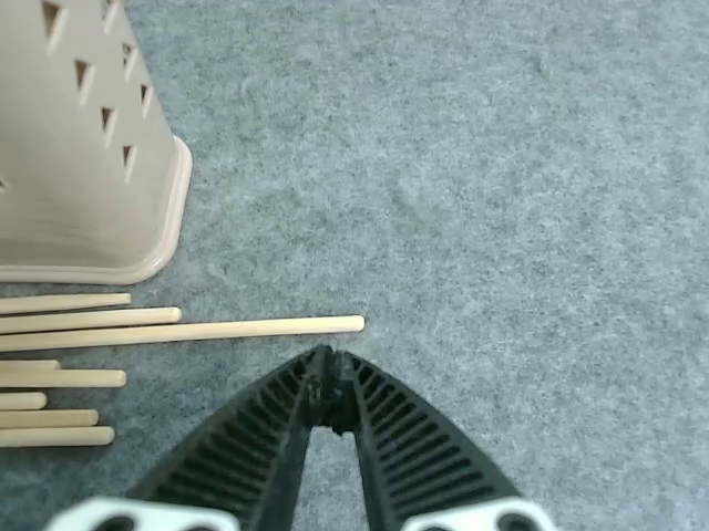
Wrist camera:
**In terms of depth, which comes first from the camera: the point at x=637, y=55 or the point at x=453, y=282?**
the point at x=453, y=282

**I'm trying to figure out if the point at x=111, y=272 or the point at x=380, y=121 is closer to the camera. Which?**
the point at x=111, y=272

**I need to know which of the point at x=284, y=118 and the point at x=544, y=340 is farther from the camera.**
the point at x=284, y=118

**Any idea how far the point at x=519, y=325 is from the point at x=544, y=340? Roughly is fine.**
0.01 m

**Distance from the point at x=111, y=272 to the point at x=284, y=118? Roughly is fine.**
0.10 m

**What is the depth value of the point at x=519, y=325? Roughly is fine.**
0.19 m

